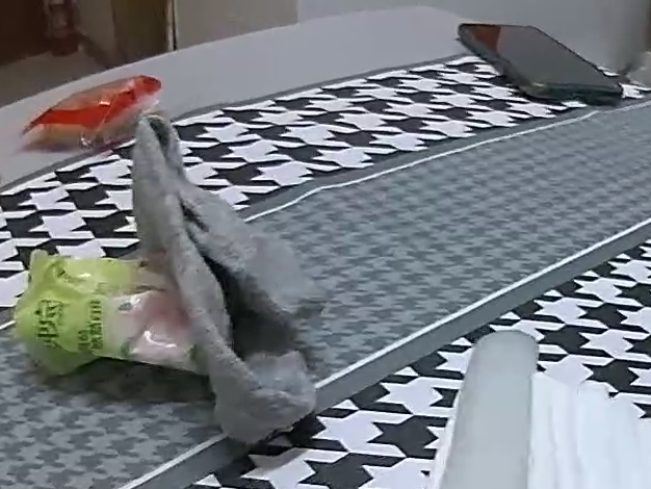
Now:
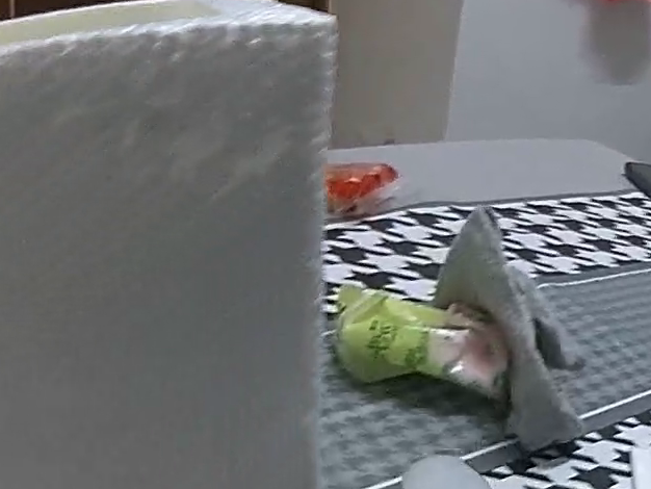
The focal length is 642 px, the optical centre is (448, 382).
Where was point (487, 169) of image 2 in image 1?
[285, 55]
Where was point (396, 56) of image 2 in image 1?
out of view
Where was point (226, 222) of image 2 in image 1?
out of view
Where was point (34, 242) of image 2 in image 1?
out of view
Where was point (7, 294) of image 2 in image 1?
out of view
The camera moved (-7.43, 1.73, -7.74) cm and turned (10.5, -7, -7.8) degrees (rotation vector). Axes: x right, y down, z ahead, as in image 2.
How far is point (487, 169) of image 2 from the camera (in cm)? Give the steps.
Same point in image 1: (285, 55)
Lens distortion: too large to triangulate
Depth by eye ≈ 55.9 cm
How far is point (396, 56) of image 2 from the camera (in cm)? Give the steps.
Same point in image 1: out of view, so can't triangulate
Depth by eye ≈ 155.7 cm
